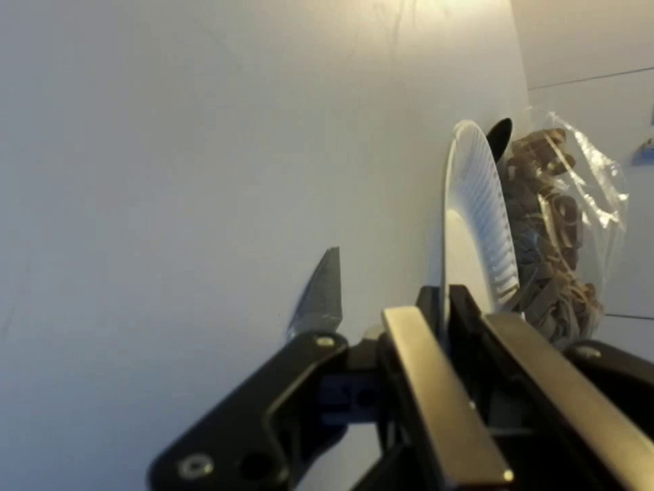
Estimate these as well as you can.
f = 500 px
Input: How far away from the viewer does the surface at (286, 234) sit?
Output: 10.7 inches
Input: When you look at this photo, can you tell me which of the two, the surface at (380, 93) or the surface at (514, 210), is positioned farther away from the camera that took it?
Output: the surface at (514, 210)
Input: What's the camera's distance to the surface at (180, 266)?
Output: 8.7 inches
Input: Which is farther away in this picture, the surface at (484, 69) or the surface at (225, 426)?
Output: the surface at (484, 69)
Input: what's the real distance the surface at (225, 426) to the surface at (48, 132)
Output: 5.6 inches
